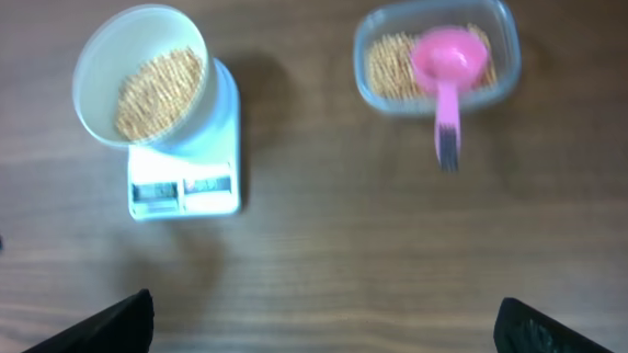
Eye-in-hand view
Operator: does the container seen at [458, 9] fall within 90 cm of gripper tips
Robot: yes
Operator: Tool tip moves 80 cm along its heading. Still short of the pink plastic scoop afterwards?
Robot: no
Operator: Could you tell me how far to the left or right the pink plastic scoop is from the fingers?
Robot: Best guess: 13 cm to the right.
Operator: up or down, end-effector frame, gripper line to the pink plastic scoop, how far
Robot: Go 4 cm up.
